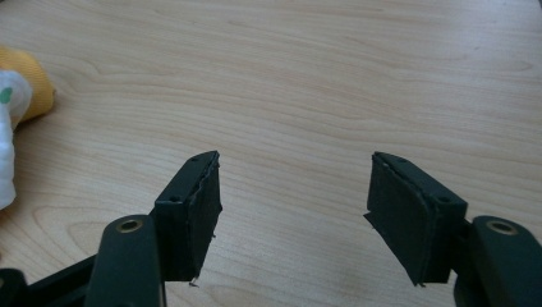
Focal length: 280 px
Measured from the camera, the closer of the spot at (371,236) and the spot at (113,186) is the spot at (371,236).
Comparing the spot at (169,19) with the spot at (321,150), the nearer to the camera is the spot at (321,150).
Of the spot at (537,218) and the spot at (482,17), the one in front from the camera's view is the spot at (537,218).
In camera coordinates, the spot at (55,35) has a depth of 283mm.
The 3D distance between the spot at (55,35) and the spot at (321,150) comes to 301mm.
